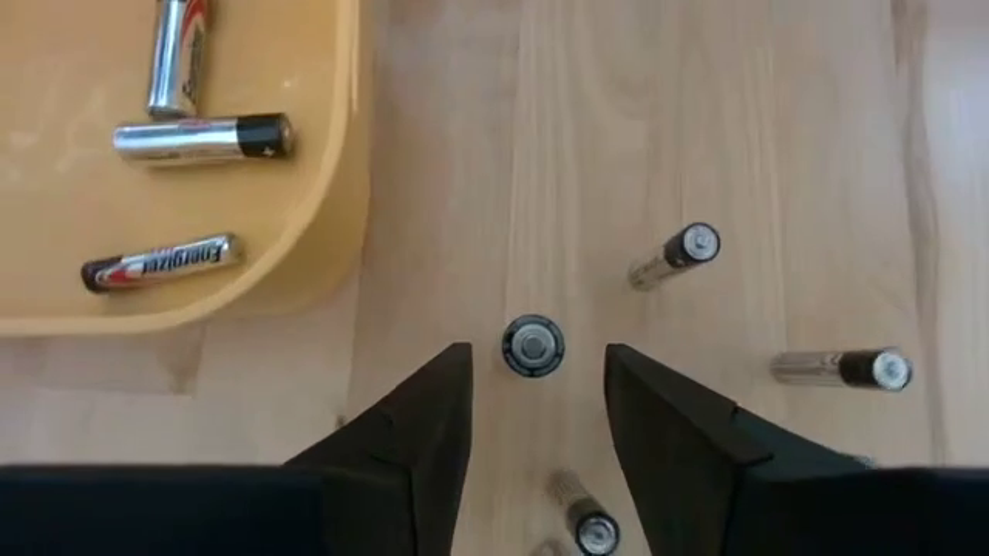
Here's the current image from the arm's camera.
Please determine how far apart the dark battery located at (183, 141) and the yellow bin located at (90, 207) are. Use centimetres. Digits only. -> 3.7
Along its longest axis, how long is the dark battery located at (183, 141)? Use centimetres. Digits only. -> 5.4
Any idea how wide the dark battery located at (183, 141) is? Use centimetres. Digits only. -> 1.3
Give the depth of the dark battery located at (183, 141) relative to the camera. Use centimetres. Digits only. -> 15.0
